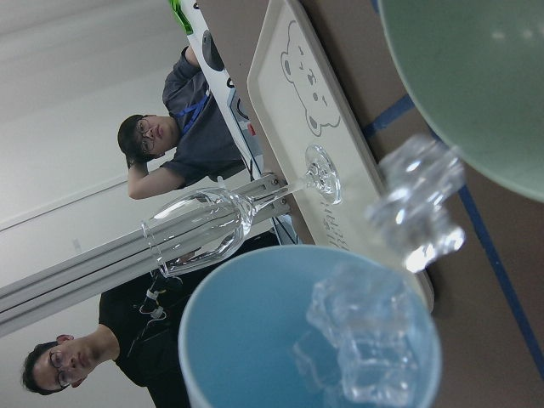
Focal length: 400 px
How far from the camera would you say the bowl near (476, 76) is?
0.156 metres
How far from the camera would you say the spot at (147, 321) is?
1.184 metres
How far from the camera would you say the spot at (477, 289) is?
0.271 metres
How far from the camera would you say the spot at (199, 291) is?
0.164 metres
